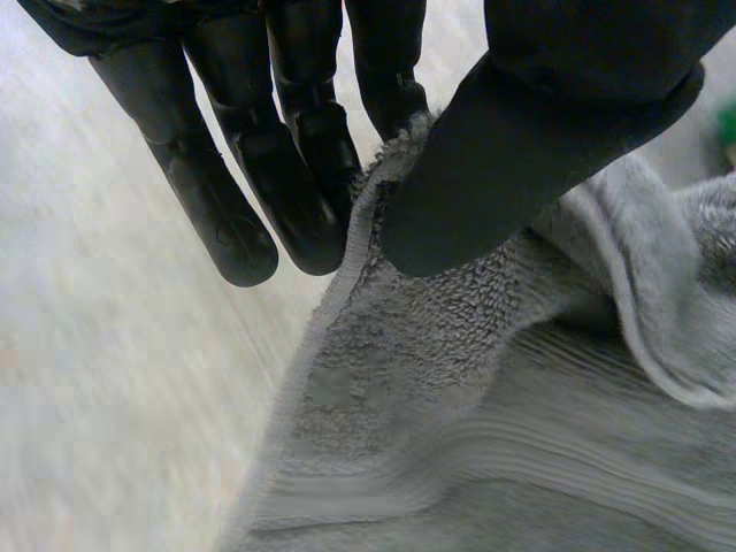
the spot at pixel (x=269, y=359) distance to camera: 59cm
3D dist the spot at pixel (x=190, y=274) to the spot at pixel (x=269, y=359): 15cm
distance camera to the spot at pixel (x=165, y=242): 58cm
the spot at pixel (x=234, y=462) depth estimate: 55cm
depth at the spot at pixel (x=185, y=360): 56cm
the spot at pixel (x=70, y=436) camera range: 49cm
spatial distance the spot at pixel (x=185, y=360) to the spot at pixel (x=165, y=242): 16cm
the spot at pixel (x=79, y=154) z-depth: 57cm
